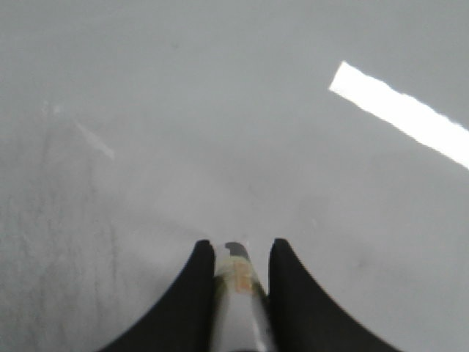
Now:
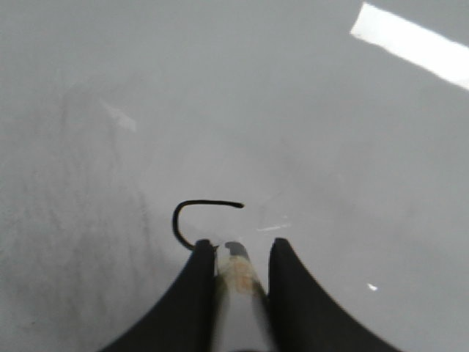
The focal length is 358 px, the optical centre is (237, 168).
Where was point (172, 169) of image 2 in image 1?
[145, 205]
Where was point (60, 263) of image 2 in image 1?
[24, 290]
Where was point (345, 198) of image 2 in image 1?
[303, 244]
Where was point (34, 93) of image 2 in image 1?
[20, 122]
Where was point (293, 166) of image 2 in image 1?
[258, 211]
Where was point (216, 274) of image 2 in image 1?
on the gripper
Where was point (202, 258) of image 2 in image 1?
on the gripper
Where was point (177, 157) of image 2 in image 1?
[151, 194]
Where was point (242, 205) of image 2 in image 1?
hidden
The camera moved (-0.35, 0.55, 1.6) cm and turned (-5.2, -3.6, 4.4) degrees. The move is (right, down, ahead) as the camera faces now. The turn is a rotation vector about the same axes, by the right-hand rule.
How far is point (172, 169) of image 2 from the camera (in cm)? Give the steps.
Match in image 1: (145, 205)
Lens distortion: small
Corrected for the turn = (145, 205) rotated by (5.2, 3.6, -4.4) degrees = (171, 178)
Parallax in y = 178 - 169 = 9 px, too small to triangulate
Estimated depth ~ 20.0 cm
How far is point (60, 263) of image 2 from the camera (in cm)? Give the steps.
Match in image 1: (24, 290)
Lens distortion: small
Corrected for the turn = (24, 290) rotated by (5.2, 3.6, -4.4) degrees = (67, 265)
Parallax in x = 67 - 60 = 7 px, too small to triangulate
Estimated depth ~ 21.0 cm
